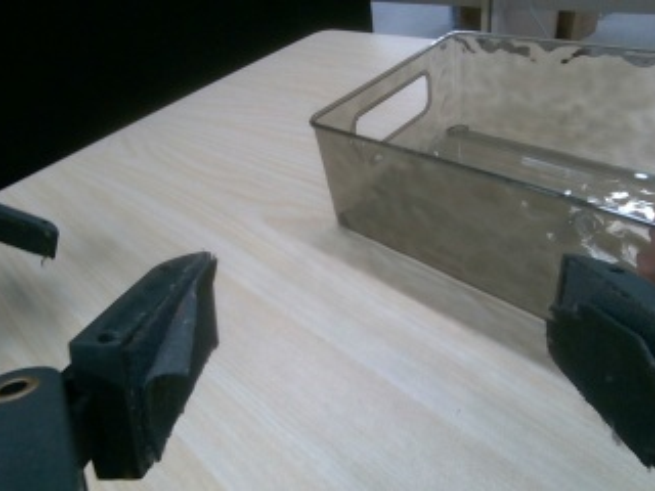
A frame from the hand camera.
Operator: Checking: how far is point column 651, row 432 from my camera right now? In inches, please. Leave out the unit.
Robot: 2.7
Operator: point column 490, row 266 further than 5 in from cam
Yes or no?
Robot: Yes.
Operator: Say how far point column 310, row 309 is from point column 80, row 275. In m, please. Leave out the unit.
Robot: 0.178
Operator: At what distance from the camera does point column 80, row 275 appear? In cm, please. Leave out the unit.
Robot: 31.9
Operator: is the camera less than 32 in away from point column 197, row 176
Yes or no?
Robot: Yes.
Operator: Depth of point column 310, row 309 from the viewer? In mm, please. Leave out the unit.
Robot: 252
